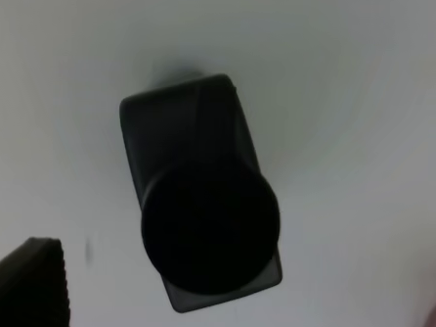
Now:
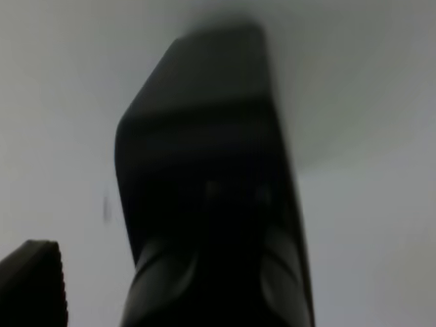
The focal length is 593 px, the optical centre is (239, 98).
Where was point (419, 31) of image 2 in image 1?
[332, 67]
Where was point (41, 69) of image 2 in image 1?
[32, 120]
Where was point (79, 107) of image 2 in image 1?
[65, 149]
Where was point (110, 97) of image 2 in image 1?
[91, 139]
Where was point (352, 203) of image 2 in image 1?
[298, 211]
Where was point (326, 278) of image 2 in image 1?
[284, 283]
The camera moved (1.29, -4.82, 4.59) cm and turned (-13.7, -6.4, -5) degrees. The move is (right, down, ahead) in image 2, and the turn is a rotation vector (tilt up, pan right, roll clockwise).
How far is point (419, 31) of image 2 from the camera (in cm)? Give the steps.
Same point in image 1: (332, 67)
Lens distortion: small
Corrected for the turn = (332, 67) rotated by (13.7, 6.4, 5) degrees = (416, -70)
Parallax in y = -70 - 31 = -101 px
Pixels from centre = -70 - 98 = -168 px
Depth = (focal length * move down - pixels from centre * move ahead) / parallax = (593 * (-4.82) - (-168) * 4.59) / (-101) = (-2858.26 - (-771.12)) / (-101) = -2087.14 / (-101) = 20.7 cm
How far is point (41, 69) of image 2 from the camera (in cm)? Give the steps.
Same point in image 1: (32, 120)
Lens distortion: small
Corrected for the turn = (32, 120) rotated by (13.7, 6.4, 5) degrees = (105, -37)
Parallax in y = -37 - 69 = -106 px
Pixels from centre = -37 - 98 = -135 px
Depth = (focal length * move down - pixels from centre * move ahead) / parallax = (593 * (-4.82) - (-135) * 4.59) / (-106) = (-2858.26 - (-619.65)) / (-106) = -2238.61 / (-106) = 21.1 cm
